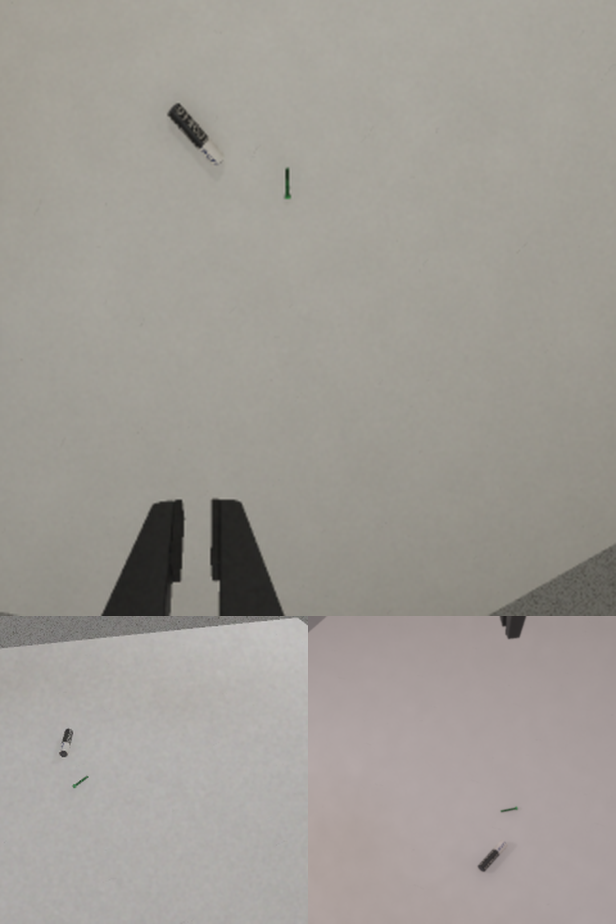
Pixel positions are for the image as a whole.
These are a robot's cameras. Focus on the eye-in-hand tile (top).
Question: How far past the fingertips, in the pointing direction, is the battery? Roughly is fine.
Answer: 298mm.

Question: For the battery, what's the left/right correction for the gripper? Roughly is fine.
Answer: Left: 10mm.

